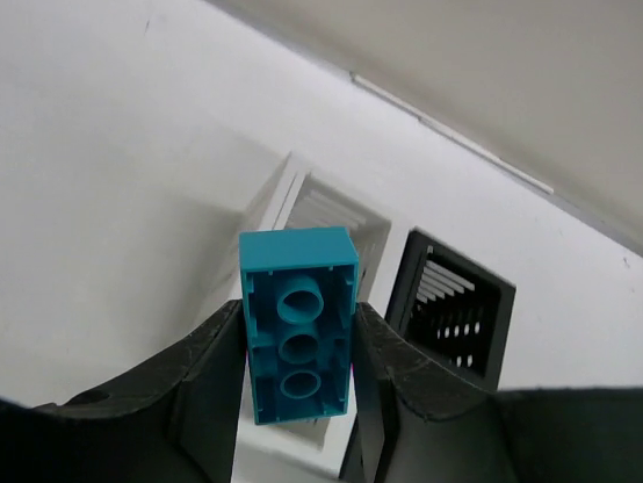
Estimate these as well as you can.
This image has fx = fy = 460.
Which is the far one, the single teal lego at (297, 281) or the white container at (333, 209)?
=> white container
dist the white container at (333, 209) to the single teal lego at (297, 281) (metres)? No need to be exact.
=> 0.23
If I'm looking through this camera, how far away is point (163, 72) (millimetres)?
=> 444
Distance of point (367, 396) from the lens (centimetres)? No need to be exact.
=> 9
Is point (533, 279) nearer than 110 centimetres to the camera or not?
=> yes
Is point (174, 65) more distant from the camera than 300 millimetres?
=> yes
